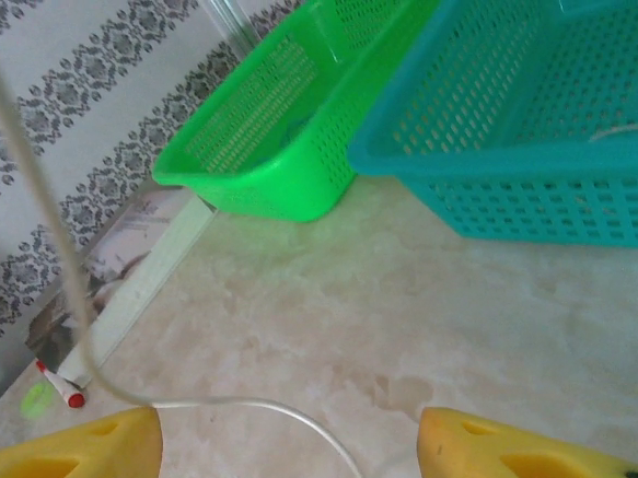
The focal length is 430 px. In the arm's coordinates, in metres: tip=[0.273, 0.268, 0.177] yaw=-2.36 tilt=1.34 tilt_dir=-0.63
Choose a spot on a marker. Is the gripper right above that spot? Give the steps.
Marker: at (74, 399)
Where the gripper would land: below the picture
Gap right in the picture ≈ -0.360 m
Gap up in the picture ≈ 0.197 m
Picture right, in the arm's axes = (cos(yaw), sin(yaw)) = (cos(-2.36), sin(-2.36)) = (-0.710, -0.704)
Picture up, in the arm's axes = (-sin(yaw), cos(yaw)) = (0.704, -0.710)
Move = gap right · picture right + gap up · picture up = -0.360 · (-0.710, -0.704) + 0.197 · (0.704, -0.710) = (0.394, 0.114) m
Goal = tip + move = (0.273, 0.268) + (0.394, 0.114) = (0.667, 0.382) m
Length of the move = √(0.394² + 0.114²) = 0.410 m
Lined up (within 0.02 m)? 0.410 ≥ 0.02, so no
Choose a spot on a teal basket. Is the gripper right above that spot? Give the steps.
Teal basket: at (505, 117)
Where the gripper would land: below the picture
Gap right in the picture ≈ 0.121 m
Gap up in the picture ≈ 0.301 m
Picture right, in the arm's axes = (cos(yaw), sin(yaw)) = (cos(-2.36), sin(-2.36)) = (-0.710, -0.704)
Picture up, in the arm's axes = (-sin(yaw), cos(yaw)) = (0.704, -0.710)
Move = gap right · picture right + gap up · picture up = 0.121 · (-0.710, -0.704) + 0.301 · (0.704, -0.710) = (0.126, -0.299) m
Goal = tip + move = (0.273, 0.268) + (0.126, -0.299) = (0.399, -0.031) m
Length of the move = √(0.126² + (-0.299)²) = 0.324 m
Lined up (within 0.02 m)? 0.324 ≥ 0.02, so no
